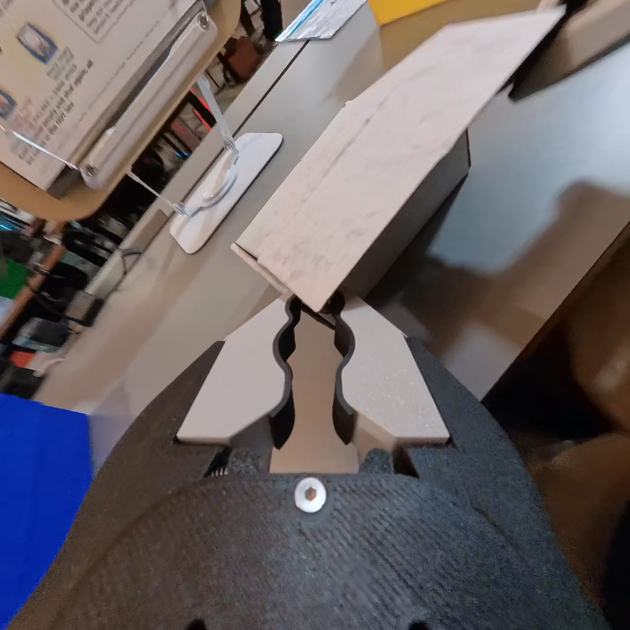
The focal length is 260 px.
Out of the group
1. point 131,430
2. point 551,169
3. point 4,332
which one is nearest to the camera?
point 131,430

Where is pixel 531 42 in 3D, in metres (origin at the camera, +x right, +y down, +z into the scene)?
(0.084, -0.106, 0.103)

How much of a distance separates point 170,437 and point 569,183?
0.227 metres

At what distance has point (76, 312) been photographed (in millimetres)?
530

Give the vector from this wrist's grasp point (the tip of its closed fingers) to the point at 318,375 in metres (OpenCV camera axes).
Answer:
(0.002, 0.058, 0.036)

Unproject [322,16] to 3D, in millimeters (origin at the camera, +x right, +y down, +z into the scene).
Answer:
(14, -592, 524)

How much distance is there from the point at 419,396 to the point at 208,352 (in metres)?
0.068

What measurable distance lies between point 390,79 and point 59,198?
1.083 ft

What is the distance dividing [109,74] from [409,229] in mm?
331

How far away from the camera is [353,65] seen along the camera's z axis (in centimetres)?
36.4

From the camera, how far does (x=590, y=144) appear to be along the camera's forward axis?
0.506ft

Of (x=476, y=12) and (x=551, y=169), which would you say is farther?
(x=476, y=12)

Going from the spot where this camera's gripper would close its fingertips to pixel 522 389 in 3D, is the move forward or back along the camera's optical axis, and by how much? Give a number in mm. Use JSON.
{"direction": "forward", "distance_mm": 108}

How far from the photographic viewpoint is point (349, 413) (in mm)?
70

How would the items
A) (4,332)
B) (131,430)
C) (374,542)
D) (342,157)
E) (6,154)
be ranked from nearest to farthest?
(374,542) → (131,430) → (342,157) → (6,154) → (4,332)

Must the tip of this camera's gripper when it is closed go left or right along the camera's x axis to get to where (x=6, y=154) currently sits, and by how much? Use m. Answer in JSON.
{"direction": "left", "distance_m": 0.296}

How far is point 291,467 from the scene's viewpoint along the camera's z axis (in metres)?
0.171

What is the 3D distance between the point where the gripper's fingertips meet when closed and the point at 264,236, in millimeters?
63

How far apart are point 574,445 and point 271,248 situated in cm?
23.5

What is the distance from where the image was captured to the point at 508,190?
0.170 m

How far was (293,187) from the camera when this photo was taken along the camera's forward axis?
0.192m

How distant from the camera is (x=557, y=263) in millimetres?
138

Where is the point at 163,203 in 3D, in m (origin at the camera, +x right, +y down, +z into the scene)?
(-0.341, -0.251, 0.594)

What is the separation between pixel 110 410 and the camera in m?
0.331

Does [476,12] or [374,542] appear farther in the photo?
[476,12]

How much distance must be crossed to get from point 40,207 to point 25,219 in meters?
2.581

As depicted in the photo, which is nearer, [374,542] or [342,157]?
[374,542]
